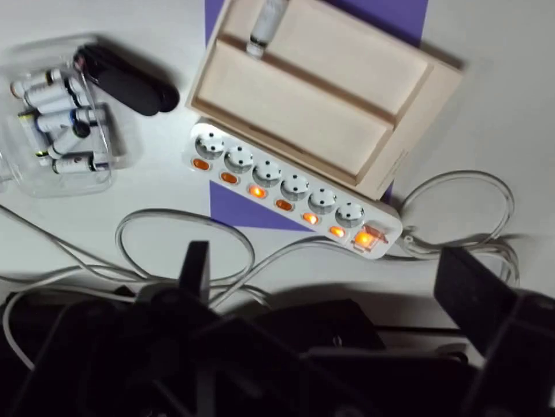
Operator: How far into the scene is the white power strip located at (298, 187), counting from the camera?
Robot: 0.584m
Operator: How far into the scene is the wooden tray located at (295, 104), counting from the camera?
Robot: 0.553m
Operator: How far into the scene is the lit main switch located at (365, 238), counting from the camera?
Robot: 0.601m
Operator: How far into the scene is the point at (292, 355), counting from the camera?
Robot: 0.087m
